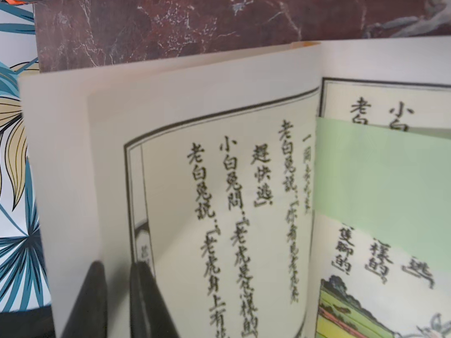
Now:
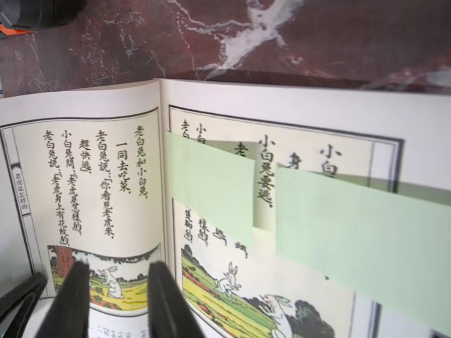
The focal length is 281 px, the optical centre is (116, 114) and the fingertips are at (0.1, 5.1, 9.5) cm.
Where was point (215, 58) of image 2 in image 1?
[415, 9]
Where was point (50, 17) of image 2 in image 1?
out of view
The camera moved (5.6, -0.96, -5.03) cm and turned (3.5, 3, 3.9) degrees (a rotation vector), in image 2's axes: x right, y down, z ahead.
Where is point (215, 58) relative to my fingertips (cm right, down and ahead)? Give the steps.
Match in image 1: (415, 9)
Lens distortion: small
With the camera's turn undone = (415, 9) rotated by (-3.5, -3, -3.9) degrees = (373, 15)
Parallax in x = 373 - 215 = 158 px
Pixels from centre = 373 - 116 = 257 px
Depth = (focal length * move right - pixels from centre * move ahead) / parallax = (281 * 5.6 - 257 * (-5.03)) / 158 = (1573.6 - (-1292.71)) / 158 = 2866.31 / 158 = 18.1 cm
Right of the camera ≈ 6.3 cm
Down from the camera ≈ -3.4 cm
From the fingertips = (right, down, depth) - fingertips = (6.3, -3.4, 18.1) - (0.1, 5.1, 9.5) = (6.2, -8.5, 8.6) cm
Between the fingers? no
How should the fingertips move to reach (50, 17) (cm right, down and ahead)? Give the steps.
Match in image 1: out of view, so can't triangulate
Depth by eye ≈ 26.5 cm
Right of the camera ≈ -6.3 cm
Down from the camera ≈ -8.6 cm
From the fingertips = (right, down, depth) - fingertips = (-6.3, -8.6, 26.5) - (0.1, 5.1, 9.5) = (-6.4, -13.7, 17.0) cm
Between the fingers? no
